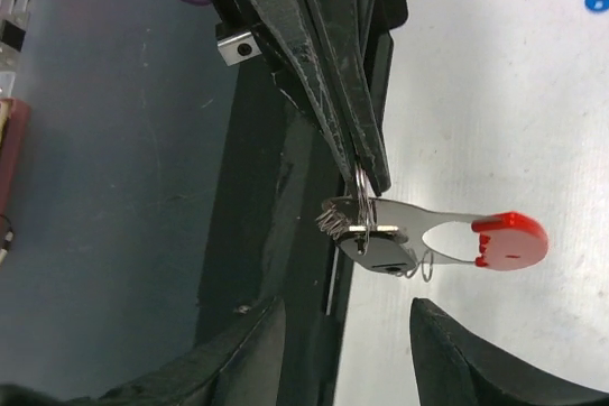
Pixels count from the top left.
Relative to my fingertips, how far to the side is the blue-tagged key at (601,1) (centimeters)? right by 20.1 cm
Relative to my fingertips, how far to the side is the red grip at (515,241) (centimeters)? right by 6.6 cm
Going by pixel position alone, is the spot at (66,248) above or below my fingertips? above
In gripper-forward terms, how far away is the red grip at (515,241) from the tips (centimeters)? about 3.2 cm
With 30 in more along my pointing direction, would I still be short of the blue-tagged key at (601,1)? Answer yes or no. no
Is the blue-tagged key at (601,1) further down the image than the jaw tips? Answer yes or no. no
